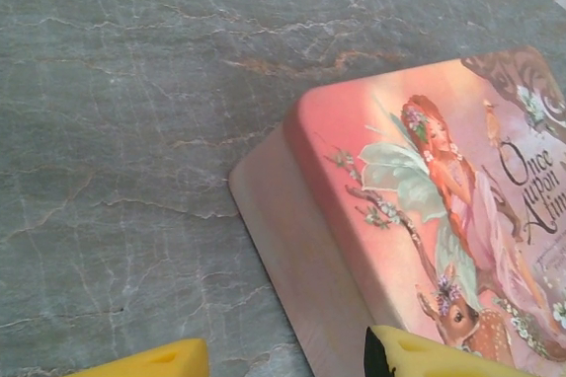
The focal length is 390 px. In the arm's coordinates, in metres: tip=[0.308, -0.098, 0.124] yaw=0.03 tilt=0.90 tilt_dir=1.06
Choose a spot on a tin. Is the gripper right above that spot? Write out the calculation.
Tin: pixel (413, 213)
Where the gripper would land: (159, 333)
Error right in the image ≈ 0.083 m
Error up in the image ≈ 0.050 m
Image right, in the arm's axes = (cos(yaw), sin(yaw)) = (cos(0.03), sin(0.03)) = (1.000, 0.030)
Image up, in the arm's axes = (-sin(yaw), cos(yaw)) = (-0.030, 1.000)
Move = error right * image right + error up * image up = 0.083 * (1.000, 0.030) + 0.050 * (-0.030, 1.000) = (0.082, 0.052) m
Target = tip + move = (0.308, -0.098) + (0.082, 0.052) = (0.390, -0.046) m
Length of the move = sqrt(0.082^2 + 0.052^2) = 0.097 m
Lined up (within 0.02 m)? 0.097 >= 0.02, so no
